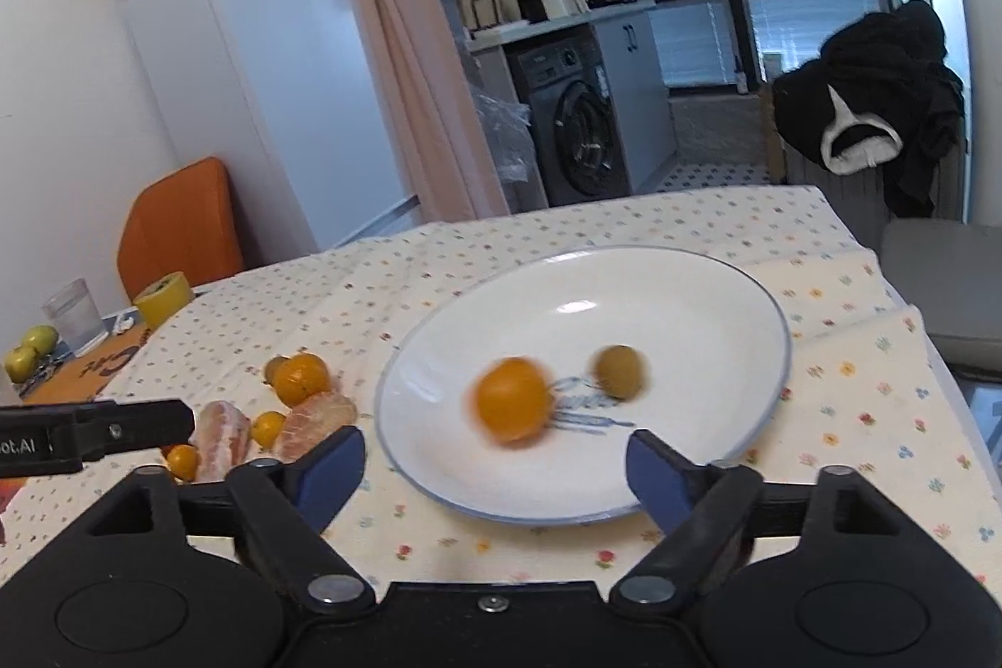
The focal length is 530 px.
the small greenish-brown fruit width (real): 1 inch
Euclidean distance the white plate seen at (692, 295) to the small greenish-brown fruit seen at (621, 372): 3 inches
